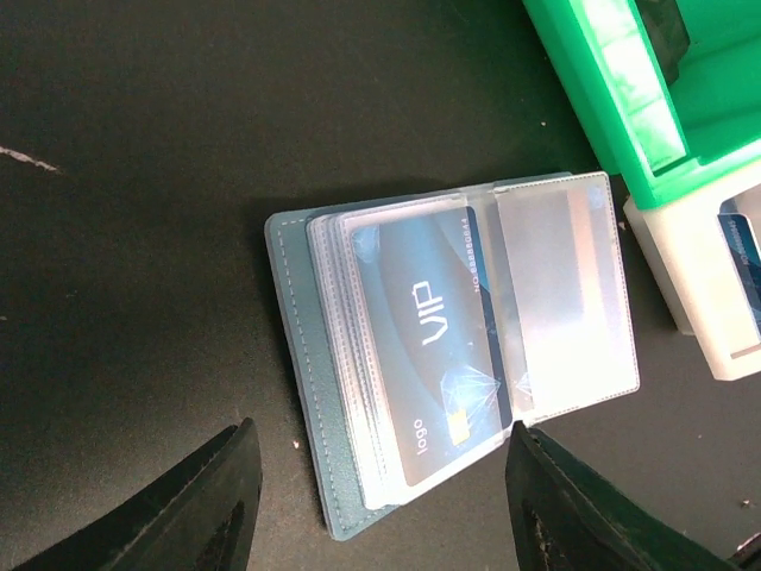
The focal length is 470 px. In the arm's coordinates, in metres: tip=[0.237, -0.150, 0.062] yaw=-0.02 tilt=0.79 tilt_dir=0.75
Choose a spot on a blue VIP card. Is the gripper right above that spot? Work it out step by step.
Blue VIP card: at (419, 262)
Where the gripper would land: (277, 408)
Offset right in the picture ≈ 0.042 m
Offset up in the picture ≈ 0.046 m
Picture right, in the arm's axes = (cos(yaw), sin(yaw)) = (cos(-0.02), sin(-0.02)) = (1.000, -0.020)
Picture up, in the arm's axes = (-sin(yaw), cos(yaw)) = (0.020, 1.000)
Move = offset right · picture right + offset up · picture up = 0.042 · (1.000, -0.020) + 0.046 · (0.020, 1.000) = (0.043, 0.045) m
Goal = tip + move = (0.237, -0.150) + (0.043, 0.045) = (0.280, -0.105) m
Length of the move = √(0.043² + 0.045²) = 0.062 m
Lined up (within 0.02 m)? 0.062 ≥ 0.02, so no
